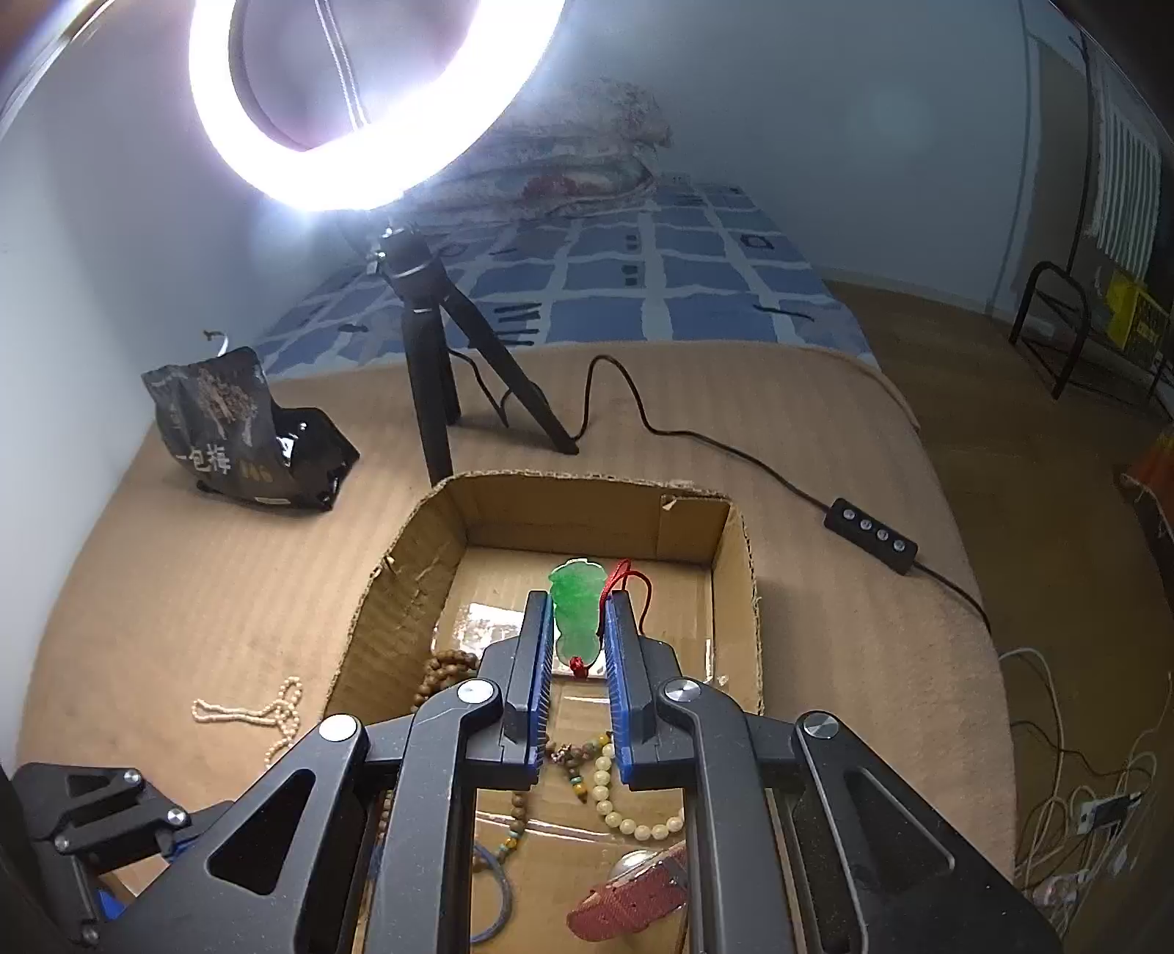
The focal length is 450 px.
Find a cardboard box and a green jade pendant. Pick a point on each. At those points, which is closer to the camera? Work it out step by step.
Cardboard box: pixel (483, 541), depth ~ 27.6 cm
Green jade pendant: pixel (577, 584), depth ~ 12.4 cm
Compare the depths: 12.4 < 27.6
Closer: green jade pendant
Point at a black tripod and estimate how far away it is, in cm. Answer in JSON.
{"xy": [409, 266], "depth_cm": 22.0}
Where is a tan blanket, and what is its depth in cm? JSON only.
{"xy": [923, 687], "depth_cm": 18.3}
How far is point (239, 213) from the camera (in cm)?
55.5
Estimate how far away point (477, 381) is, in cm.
42.2
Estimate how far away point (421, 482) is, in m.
0.337
